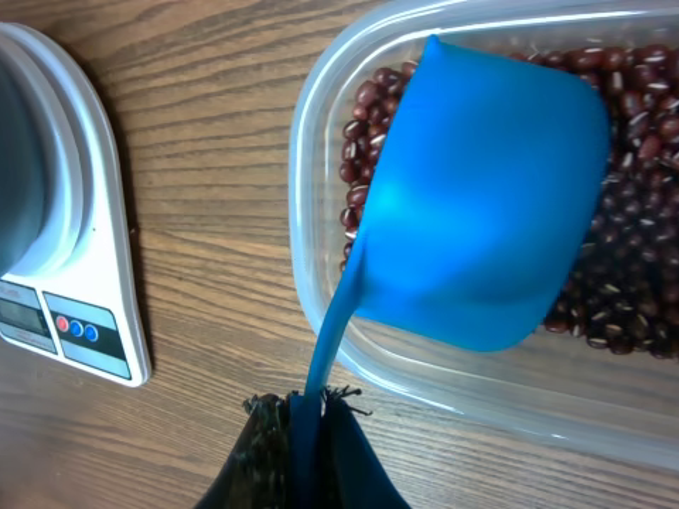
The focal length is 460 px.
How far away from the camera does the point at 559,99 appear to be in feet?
0.39

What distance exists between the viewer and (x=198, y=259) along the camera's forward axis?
10.25 inches

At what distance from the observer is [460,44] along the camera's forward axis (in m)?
0.13

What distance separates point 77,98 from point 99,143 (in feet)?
0.08

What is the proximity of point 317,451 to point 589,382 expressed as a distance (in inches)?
6.40

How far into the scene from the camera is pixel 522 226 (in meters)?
0.11

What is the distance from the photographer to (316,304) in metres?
0.15

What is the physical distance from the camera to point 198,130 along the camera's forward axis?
23.5cm

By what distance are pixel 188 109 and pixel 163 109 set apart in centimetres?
1.8

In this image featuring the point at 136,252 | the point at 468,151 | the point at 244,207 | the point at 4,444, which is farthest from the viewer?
the point at 4,444

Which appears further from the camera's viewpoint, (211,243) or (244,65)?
(211,243)

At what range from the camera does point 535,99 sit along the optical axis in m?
0.12

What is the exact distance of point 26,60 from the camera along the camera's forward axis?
22.3 centimetres

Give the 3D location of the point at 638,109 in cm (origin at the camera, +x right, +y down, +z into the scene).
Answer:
(8.4, -4.1, 13.2)

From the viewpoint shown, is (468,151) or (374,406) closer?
(468,151)

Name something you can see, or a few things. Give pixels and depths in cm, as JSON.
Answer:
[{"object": "tub", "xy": [323, 113], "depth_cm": 13.1}, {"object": "scoop", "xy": [476, 212], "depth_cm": 11.2}]

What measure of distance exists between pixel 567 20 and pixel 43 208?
9.62 inches

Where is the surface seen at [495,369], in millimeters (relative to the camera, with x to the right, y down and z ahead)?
(69, 51, 207)
